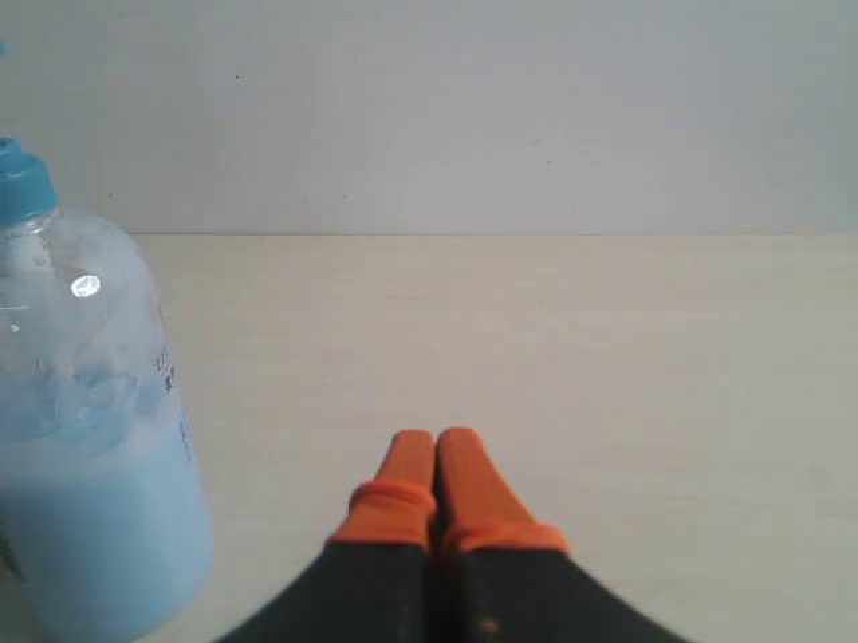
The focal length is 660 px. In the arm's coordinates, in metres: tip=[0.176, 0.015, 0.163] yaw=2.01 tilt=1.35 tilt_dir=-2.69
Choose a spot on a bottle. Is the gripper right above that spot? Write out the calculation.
Bottle: pixel (105, 529)
Going straight down, the gripper lands: below the image
Gap right in the image ~ -0.135 m
Gap up in the image ~ 0.098 m
Image right, in the arm's axes = (cos(yaw), sin(yaw)) = (cos(2.01), sin(2.01)) = (-0.425, 0.905)
Image up, in the arm's axes = (-sin(yaw), cos(yaw)) = (-0.905, -0.425)
Move = gap right * image right + gap up * image up = -0.135 * (-0.425, 0.905) + 0.098 * (-0.905, -0.425) = (-0.031, -0.164) m
Target = tip + move = (0.176, 0.015) + (-0.031, -0.164) = (0.145, -0.149) m
Distance to move = sqrt((-0.031)**2 + (-0.164)**2) = 0.167 m
Lined up (within 0.02 m)? 0.167 >= 0.02, so no
